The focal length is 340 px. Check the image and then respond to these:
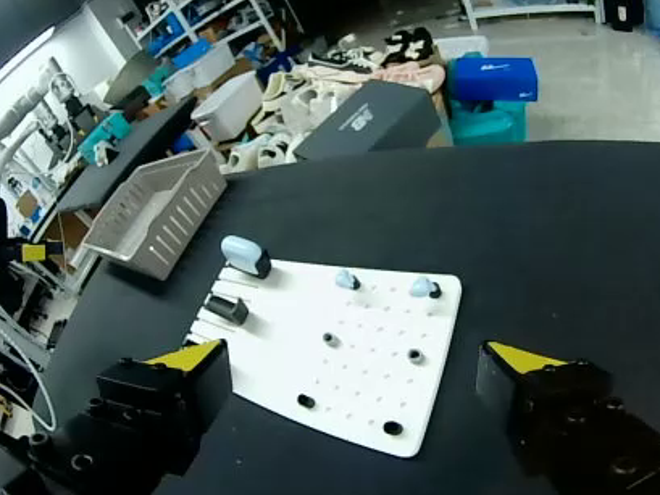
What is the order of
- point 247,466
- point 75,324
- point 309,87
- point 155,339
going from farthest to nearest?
point 309,87 > point 75,324 > point 155,339 > point 247,466

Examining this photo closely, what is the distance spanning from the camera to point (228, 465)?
0.888 feet

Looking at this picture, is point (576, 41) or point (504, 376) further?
point (576, 41)

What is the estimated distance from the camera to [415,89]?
0.764 m

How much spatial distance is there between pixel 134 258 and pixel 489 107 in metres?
1.254

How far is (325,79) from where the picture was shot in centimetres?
107.4

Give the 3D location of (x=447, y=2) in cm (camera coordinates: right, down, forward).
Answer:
(124.3, -265.8, 282.9)

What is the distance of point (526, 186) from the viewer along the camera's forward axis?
30.8 cm

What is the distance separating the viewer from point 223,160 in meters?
1.787

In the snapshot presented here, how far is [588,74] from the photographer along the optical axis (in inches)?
54.77

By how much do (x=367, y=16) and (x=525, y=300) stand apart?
14.187ft

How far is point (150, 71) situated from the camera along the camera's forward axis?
326.2 centimetres

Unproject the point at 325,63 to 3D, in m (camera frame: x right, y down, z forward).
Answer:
(-0.027, -0.663, 1.104)

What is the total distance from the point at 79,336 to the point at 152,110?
321.5 centimetres

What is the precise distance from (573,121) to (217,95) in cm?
195.4

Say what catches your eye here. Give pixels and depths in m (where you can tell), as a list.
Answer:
- board (365, 373): 0.267 m
- box (157, 208)

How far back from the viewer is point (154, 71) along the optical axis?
10.718 feet

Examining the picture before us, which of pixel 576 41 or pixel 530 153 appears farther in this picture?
pixel 576 41
